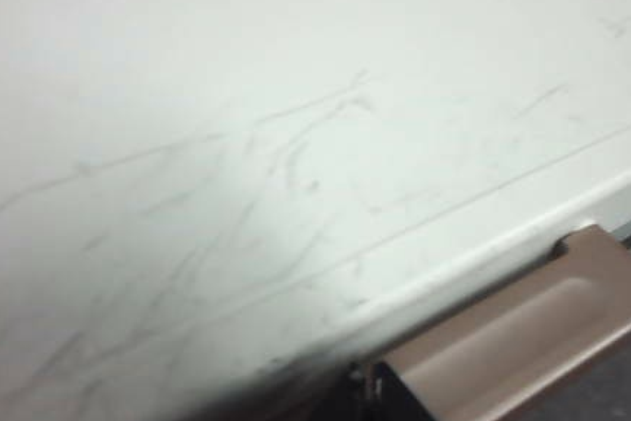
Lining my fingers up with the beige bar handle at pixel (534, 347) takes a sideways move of 3.4 centimetres right.
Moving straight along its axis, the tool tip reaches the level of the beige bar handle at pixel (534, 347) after 1.7 centimetres.
